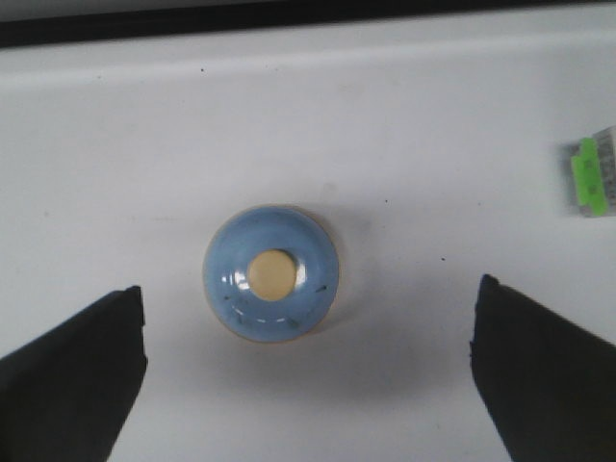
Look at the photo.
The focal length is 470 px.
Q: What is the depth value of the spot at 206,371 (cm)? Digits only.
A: 22.3
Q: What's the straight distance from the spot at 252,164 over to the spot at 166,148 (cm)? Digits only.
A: 4.4
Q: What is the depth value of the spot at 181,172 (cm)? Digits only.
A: 23.6
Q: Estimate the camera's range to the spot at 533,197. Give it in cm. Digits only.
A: 24.6
